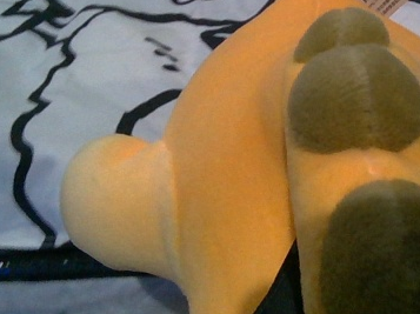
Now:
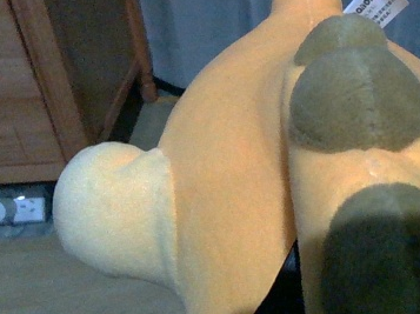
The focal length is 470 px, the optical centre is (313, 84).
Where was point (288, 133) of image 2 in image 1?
moved
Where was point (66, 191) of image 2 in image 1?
moved
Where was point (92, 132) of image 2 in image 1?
hidden
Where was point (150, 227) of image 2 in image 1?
moved
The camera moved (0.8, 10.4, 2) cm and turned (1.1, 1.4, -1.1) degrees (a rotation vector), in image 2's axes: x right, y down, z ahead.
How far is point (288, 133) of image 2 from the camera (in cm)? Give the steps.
Same point in image 1: it moved, so can't triangulate
Estimated depth: about 7.7 cm
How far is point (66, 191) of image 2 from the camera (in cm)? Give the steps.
Same point in image 1: it moved, so can't triangulate
Estimated depth: about 14.2 cm
